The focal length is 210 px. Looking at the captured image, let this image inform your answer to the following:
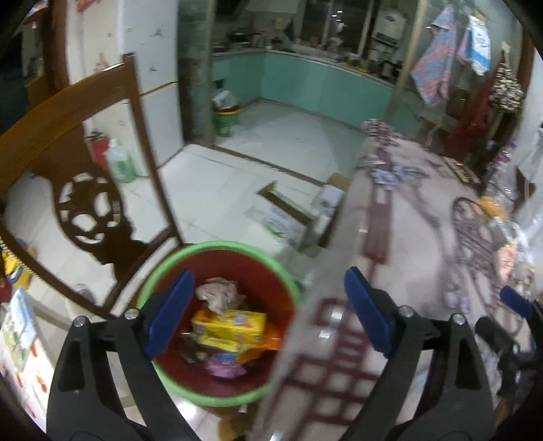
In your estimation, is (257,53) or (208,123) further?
(257,53)

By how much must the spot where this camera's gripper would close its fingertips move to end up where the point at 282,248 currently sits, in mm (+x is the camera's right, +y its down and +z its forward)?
(66, 153, 981)

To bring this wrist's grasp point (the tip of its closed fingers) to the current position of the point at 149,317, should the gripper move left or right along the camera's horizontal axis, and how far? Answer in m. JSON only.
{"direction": "left", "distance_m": 0.050}

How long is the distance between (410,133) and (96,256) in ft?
4.996

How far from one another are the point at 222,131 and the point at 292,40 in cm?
193.0

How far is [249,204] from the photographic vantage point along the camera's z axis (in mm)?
1289

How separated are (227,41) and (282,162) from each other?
5.831ft

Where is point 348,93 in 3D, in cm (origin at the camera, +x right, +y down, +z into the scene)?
(93.0, -143.4, 208.0)

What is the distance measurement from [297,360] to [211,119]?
170.0 centimetres

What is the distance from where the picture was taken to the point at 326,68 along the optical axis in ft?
6.461

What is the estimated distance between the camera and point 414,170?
436mm

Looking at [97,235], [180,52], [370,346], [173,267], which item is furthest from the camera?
[180,52]

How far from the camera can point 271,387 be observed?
6.20 inches

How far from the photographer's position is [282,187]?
56.30 inches

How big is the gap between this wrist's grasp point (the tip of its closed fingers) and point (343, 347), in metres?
0.135

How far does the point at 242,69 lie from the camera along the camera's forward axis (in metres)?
1.840

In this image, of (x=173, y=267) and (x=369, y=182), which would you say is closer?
(x=173, y=267)

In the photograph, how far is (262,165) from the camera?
5.151 feet

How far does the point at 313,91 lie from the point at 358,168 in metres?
2.330

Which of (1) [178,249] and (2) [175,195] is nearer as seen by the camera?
(1) [178,249]

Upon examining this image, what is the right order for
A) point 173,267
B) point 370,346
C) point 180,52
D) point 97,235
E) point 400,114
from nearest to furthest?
1. point 370,346
2. point 173,267
3. point 97,235
4. point 400,114
5. point 180,52

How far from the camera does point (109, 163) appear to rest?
1.166m

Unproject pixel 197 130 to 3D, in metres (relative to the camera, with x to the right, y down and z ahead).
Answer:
(-0.625, -0.703, 1.615)

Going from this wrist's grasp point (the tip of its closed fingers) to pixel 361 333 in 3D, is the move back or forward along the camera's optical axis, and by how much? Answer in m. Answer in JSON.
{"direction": "forward", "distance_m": 0.053}

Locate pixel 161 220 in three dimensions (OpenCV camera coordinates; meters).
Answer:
(-0.658, 0.046, 1.141)

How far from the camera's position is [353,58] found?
2.018m

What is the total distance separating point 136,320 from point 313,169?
64.60 inches
